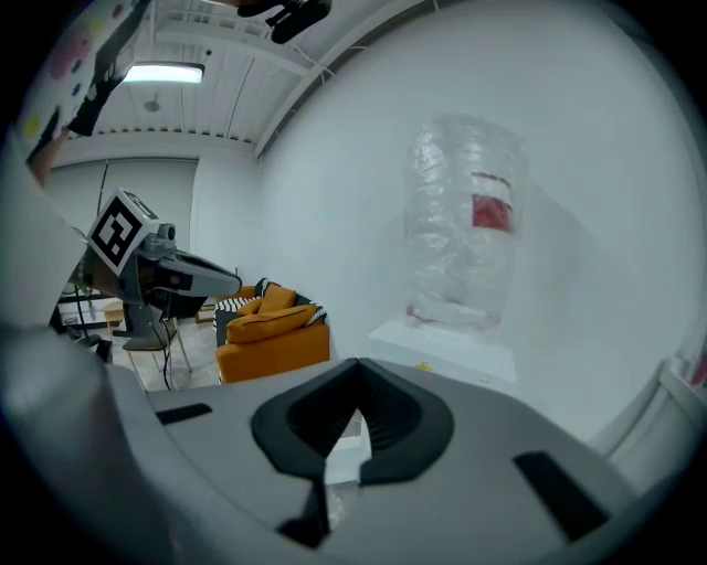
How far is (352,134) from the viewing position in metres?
0.810

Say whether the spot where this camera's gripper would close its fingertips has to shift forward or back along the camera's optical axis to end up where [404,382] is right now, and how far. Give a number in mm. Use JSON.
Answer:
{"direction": "back", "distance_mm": 34}

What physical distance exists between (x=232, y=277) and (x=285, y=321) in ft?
2.593

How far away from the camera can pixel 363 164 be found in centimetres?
77.6

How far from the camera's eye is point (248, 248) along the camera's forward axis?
86.53 inches

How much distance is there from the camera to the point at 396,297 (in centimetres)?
70.4

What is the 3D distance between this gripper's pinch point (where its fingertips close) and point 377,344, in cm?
25.8

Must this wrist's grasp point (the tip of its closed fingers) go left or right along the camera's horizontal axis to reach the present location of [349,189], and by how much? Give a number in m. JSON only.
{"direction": "left", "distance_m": 0.049}

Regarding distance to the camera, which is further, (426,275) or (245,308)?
(245,308)

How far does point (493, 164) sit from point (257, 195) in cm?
296.2

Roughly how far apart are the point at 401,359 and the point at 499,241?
28.9 cm

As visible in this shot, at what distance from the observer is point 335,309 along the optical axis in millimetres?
1015

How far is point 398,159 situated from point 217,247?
2501 mm

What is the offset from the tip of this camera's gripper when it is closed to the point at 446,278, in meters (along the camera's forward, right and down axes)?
(0.194, 0.176, -0.054)

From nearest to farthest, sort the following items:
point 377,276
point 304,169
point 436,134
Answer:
point 436,134 → point 377,276 → point 304,169

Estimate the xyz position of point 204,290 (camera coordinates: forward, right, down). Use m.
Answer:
(0.148, -0.174, 0.013)

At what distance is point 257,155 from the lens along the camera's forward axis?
215.7 centimetres

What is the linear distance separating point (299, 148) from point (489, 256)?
1766 millimetres

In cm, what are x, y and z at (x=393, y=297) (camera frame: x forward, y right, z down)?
(71.2, 14.9, 8.0)

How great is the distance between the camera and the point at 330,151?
3.151 ft

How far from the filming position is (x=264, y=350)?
0.781 meters

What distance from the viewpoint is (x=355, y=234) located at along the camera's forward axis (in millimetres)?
852

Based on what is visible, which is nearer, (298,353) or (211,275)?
(211,275)

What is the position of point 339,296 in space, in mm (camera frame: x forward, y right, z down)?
(977, -118, 102)

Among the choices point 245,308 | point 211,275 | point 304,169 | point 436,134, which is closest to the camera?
point 211,275

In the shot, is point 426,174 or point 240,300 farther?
point 240,300

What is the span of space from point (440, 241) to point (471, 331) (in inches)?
7.85
